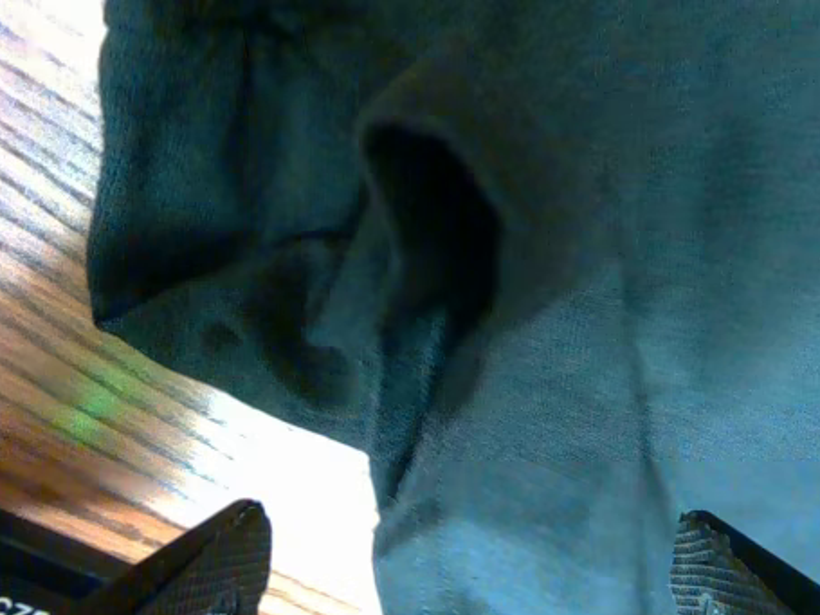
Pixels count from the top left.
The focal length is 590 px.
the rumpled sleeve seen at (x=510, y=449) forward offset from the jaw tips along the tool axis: 3 cm
